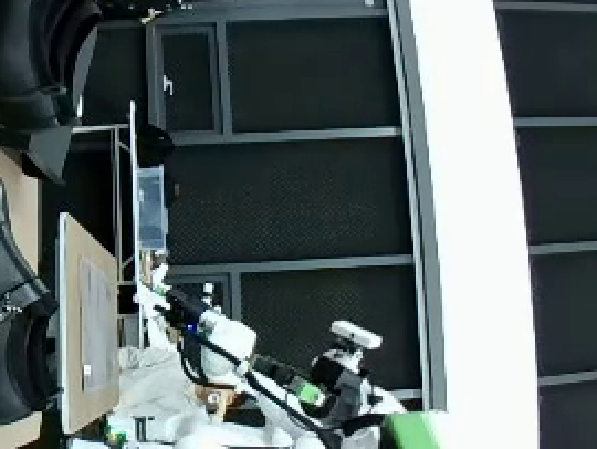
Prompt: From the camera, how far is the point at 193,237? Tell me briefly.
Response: Maybe 4.80 metres.

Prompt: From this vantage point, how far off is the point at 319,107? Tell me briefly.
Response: 4.94 metres or so.

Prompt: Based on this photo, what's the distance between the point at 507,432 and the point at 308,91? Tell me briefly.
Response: Roughly 2.35 metres.

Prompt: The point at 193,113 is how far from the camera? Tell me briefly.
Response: 4.93 metres or so.

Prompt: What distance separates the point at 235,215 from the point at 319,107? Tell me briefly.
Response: About 0.85 metres, straight-line.

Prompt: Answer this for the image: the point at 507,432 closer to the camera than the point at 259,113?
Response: Yep.

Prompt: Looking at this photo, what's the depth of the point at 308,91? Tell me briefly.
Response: The depth is 4.96 metres.

